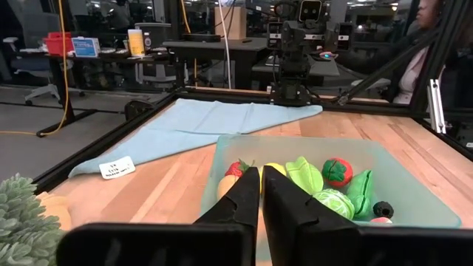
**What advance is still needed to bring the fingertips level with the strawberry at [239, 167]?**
0.234 m.

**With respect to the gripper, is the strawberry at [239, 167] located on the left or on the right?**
Left.

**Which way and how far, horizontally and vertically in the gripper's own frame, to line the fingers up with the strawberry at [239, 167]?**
0.010 m to the left, then 0.116 m down.

